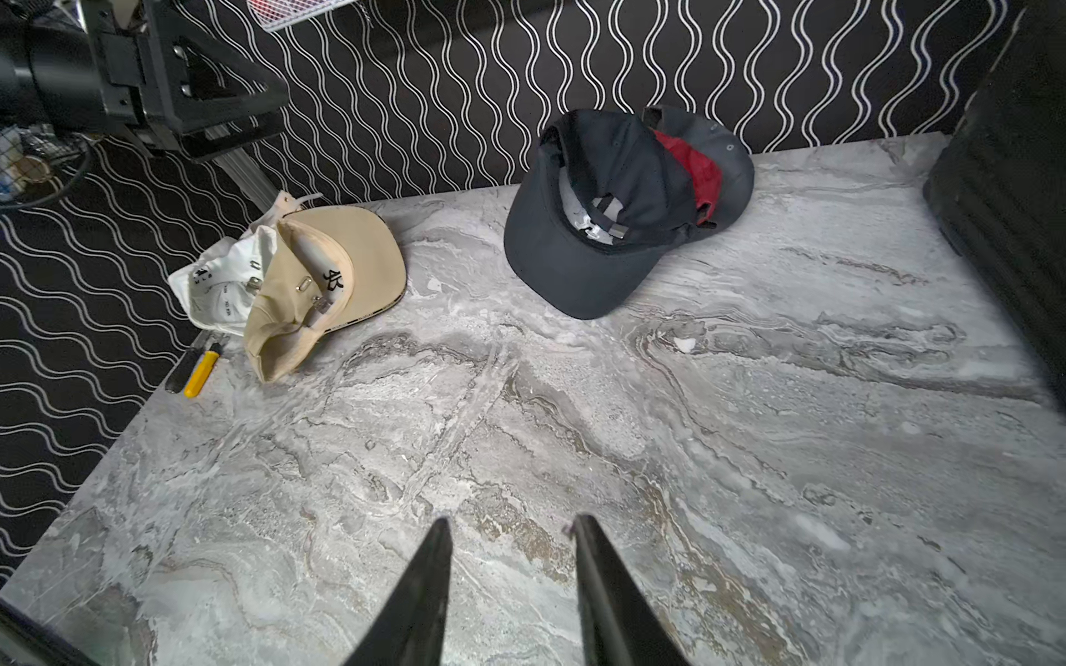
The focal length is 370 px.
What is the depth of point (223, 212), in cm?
79.6
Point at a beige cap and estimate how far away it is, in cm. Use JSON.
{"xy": [335, 278], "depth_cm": 59.0}
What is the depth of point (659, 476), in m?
0.337
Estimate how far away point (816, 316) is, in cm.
37.9
